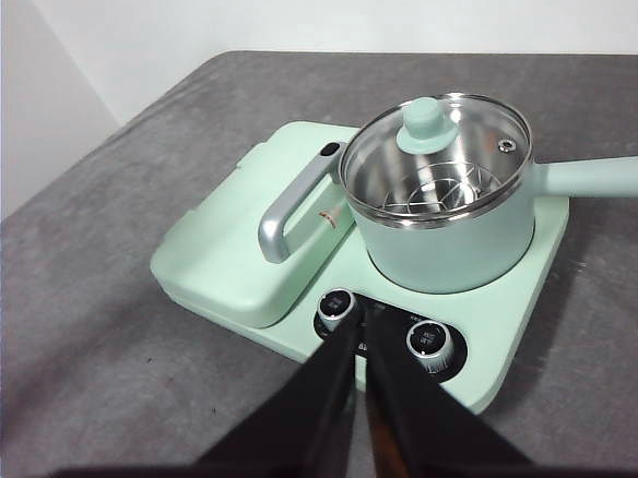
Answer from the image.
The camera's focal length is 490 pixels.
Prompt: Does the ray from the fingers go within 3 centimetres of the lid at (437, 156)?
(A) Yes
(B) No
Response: B

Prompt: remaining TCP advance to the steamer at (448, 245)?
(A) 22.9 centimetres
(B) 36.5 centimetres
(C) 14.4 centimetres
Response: A

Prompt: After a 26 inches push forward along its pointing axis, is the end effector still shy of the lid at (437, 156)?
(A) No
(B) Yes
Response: A

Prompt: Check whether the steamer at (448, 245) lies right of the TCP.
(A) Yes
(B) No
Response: A

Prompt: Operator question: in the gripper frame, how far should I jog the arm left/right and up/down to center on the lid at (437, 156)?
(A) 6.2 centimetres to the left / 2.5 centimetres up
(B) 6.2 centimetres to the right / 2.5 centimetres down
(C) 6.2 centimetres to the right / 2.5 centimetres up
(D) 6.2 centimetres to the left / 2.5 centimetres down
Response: B

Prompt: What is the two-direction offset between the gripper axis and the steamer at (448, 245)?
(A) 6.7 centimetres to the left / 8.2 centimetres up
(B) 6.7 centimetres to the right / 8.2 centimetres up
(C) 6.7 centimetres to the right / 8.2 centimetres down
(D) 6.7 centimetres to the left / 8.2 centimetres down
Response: C

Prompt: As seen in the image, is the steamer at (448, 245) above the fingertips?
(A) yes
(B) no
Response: A

